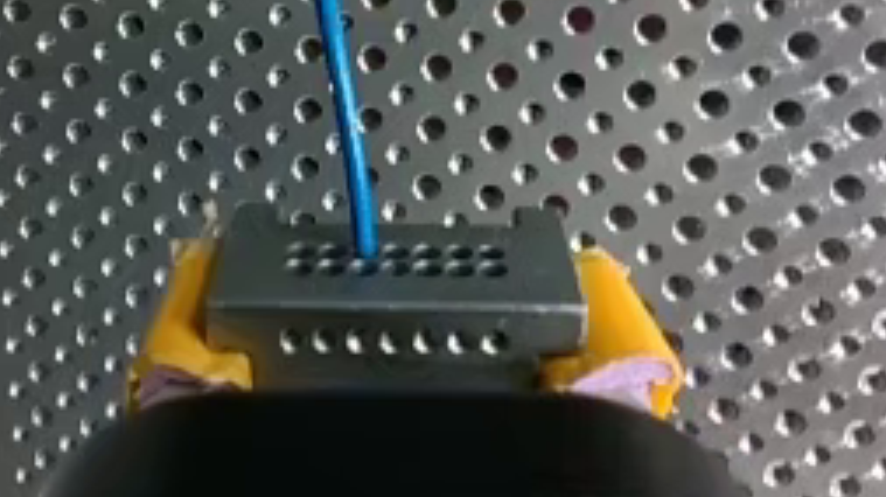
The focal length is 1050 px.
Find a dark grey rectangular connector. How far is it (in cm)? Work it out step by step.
Position in the image: (435, 316)
Endpoints: (211, 297), (579, 297)
Size in the image = 579 - 211 = 368 px
Real size ≈ 3.9 cm
Distance = focal length · real size / size in the image = 1050 · 3.9 / 368 = 11.1 cm
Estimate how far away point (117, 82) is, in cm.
34.5
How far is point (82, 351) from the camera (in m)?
0.388
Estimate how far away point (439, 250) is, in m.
0.120
